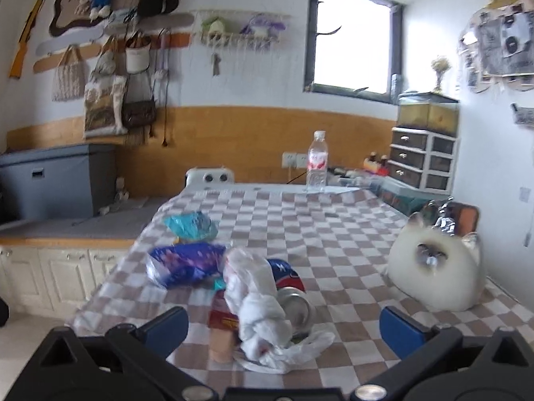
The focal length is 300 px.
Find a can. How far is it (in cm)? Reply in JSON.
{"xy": [294, 304], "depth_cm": 31.3}
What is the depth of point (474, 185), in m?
1.134
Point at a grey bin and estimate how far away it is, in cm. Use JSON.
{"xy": [56, 179], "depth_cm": 115.6}
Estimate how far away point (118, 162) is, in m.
1.514
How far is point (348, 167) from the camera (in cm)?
173.6
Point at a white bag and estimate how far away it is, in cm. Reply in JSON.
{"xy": [258, 302], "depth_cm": 27.2}
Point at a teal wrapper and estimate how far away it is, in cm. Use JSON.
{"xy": [191, 225], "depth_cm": 50.8}
